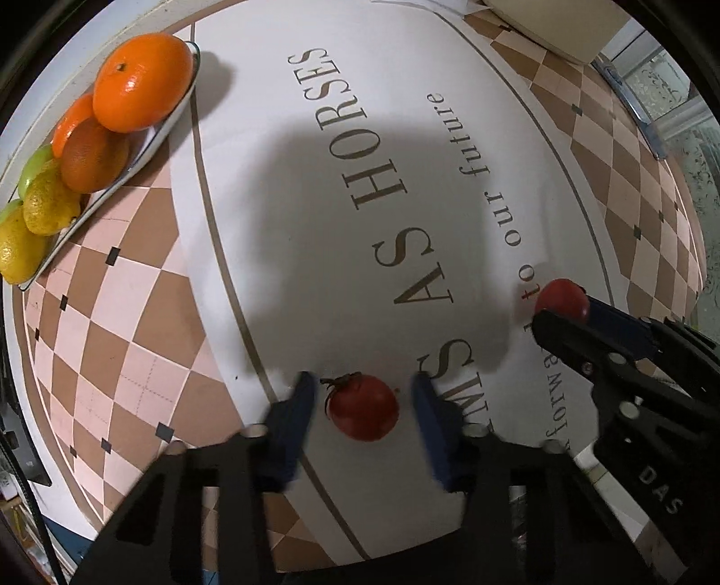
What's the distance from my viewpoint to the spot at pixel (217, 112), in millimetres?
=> 142 millimetres
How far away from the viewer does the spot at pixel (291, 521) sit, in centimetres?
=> 13.9 centimetres
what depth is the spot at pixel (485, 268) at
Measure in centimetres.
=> 14.9 centimetres
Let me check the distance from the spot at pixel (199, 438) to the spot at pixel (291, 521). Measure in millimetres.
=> 82 millimetres
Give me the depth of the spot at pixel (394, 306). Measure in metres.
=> 0.146 metres
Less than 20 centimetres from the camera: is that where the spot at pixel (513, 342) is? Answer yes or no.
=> Yes
